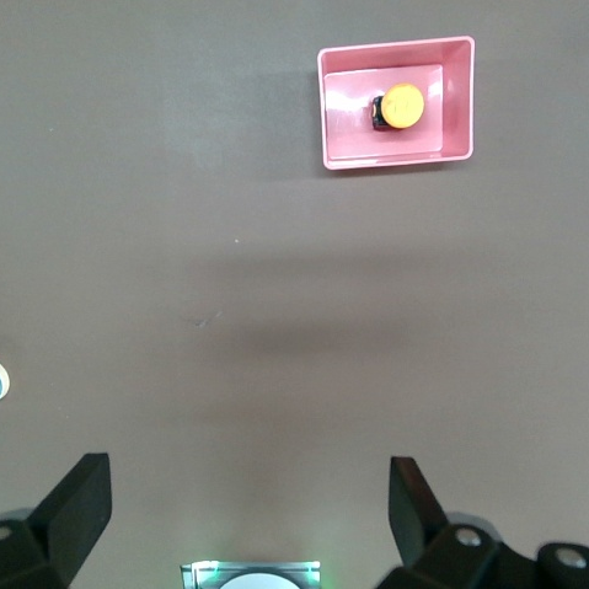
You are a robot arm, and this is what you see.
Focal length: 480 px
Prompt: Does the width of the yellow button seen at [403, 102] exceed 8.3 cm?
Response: no

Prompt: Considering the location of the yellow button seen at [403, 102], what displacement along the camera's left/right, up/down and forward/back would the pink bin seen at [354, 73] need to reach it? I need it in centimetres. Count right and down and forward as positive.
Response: +3.5, +5.9, -6.8

